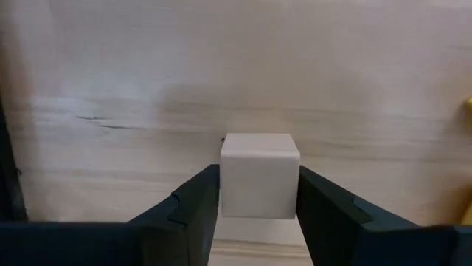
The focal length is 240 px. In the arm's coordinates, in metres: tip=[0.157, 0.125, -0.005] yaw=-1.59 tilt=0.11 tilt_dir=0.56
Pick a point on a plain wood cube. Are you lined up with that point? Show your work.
Plain wood cube: pixel (259, 170)
Going straight down, the gripper lands at: (259, 176)
Offset right in the image ≈ -0.001 m
Offset up in the image ≈ 0.010 m
Image right, in the arm's axes = (cos(yaw), sin(yaw)) = (cos(-1.59), sin(-1.59)) = (-0.019, -1.000)
Image up, in the arm's axes = (-sin(yaw), cos(yaw)) = (1.000, -0.019)
Move = offset right × image right + offset up × image up = -0.001 × (-0.019, -1.000) + 0.010 × (1.000, -0.019) = (0.010, 0.001) m
Goal = tip + move = (0.157, 0.125) + (0.010, 0.001) = (0.167, 0.126) m
Distance to move = √(0.010² + 0.001²) = 0.010 m
Lined up (within 0.02 m)? 0.010 < 0.02, so yes
